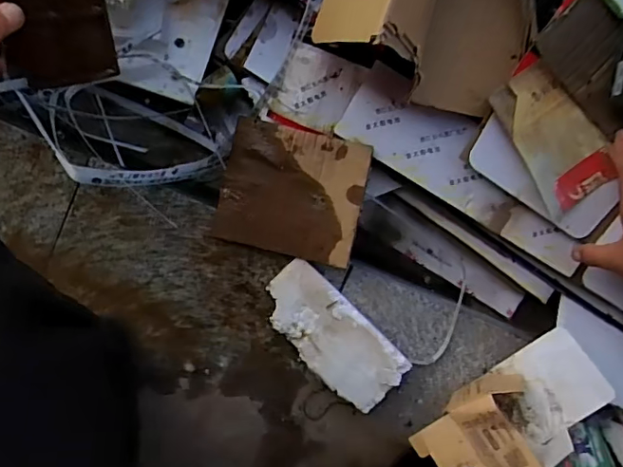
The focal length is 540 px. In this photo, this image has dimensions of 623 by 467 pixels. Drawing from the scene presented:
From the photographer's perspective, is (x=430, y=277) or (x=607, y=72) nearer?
(x=607, y=72)

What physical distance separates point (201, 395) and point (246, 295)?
0.123 metres

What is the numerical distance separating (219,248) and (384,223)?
0.699 ft

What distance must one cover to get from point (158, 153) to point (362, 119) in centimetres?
25.7

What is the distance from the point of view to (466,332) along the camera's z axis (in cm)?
62.6

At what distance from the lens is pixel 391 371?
58.8 centimetres

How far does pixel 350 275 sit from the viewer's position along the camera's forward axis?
0.607 meters

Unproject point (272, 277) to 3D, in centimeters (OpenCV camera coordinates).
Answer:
(-4.3, 4.8, 59.4)

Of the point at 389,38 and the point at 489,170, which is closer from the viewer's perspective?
the point at 389,38

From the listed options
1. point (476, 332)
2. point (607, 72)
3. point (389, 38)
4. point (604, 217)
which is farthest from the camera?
point (476, 332)

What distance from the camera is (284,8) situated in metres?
0.600

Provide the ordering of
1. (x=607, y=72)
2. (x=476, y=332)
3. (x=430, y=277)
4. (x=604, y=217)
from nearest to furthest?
(x=607, y=72)
(x=604, y=217)
(x=476, y=332)
(x=430, y=277)

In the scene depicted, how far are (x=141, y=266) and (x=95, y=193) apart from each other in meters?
0.090

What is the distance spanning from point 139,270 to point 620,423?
0.568 meters

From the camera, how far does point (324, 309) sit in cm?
58.2

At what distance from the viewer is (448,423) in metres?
0.556

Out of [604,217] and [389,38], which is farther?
[604,217]

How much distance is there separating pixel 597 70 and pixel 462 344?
1.049 ft

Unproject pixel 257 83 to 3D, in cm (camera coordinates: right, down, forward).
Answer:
(-5.8, -16.4, 59.0)

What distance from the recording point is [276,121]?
0.575 metres

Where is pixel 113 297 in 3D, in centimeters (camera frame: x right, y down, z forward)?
(-21.2, 6.9, 58.0)

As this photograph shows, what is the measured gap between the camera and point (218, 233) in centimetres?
58.2

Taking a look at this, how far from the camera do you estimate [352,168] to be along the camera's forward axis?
56.3 cm
